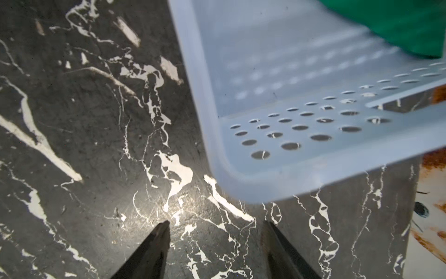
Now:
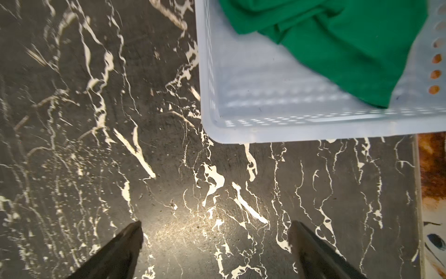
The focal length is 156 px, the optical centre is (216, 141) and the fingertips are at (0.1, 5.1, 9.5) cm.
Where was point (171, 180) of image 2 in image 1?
[109, 181]
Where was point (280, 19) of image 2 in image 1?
out of view
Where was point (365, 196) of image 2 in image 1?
[368, 175]
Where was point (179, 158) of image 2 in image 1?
[116, 147]
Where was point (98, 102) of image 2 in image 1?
out of view
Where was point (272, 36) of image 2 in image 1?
out of view
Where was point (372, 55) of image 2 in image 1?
out of view
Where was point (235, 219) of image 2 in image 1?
[211, 222]
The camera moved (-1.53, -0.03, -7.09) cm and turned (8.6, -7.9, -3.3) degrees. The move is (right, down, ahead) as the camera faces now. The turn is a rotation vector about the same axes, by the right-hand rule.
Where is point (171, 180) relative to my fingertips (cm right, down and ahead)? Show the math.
In image 1: (109, 181)
Lens distortion: small
Without the rotation = (109, 181) rotated by (-8.6, 7.9, 3.3) degrees = (131, 197)
Shift in x = 131 - 171 = -40 px
Pixels from centre = 131 - 216 = -85 px
Depth = (focal length * move right - pixels from centre * move ahead) / shift = (156 * (-1.53) - (-85) * (-7.09)) / (-40) = (-238.68 - 602.65) / (-40) = -841.33 / (-40) = 21.0 cm
Right of the camera ≈ -6.1 cm
Down from the camera ≈ 4.8 cm
Offset = (right, down, depth) - fingertips = (-6.1, 4.8, 21.0) - (0.1, 5.1, 9.5) = (-6.2, -0.3, 11.5) cm
Between the fingers? no
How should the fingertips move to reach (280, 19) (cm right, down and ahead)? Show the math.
In image 1: out of view, so can't triangulate
Depth by eye ≈ 16.9 cm
Right of the camera ≈ 7.0 cm
Down from the camera ≈ -12.3 cm
Offset = (right, down, depth) - fingertips = (7.0, -12.3, 16.9) - (0.1, 5.1, 9.5) = (6.9, -17.4, 7.4) cm
Between the fingers? no
